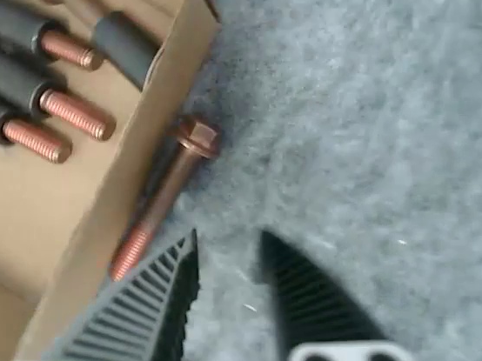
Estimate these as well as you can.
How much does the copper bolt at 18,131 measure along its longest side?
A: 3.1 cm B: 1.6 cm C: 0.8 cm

A: 3.1 cm

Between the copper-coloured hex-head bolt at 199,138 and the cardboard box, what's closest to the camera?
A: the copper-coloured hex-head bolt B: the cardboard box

A: the copper-coloured hex-head bolt

